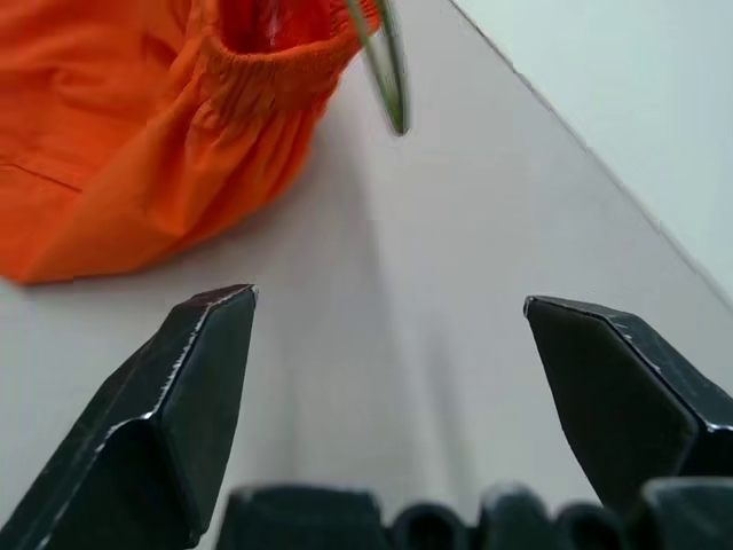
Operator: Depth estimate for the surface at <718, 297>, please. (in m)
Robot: 0.292 m.
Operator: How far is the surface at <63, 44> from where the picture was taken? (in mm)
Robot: 212 mm.
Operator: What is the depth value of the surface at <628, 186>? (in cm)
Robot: 31.1 cm.
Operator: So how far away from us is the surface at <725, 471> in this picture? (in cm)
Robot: 5.8 cm.
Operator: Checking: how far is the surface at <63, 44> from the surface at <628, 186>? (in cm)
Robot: 34.4 cm.
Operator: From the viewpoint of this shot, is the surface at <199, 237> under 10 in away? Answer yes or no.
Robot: Yes.
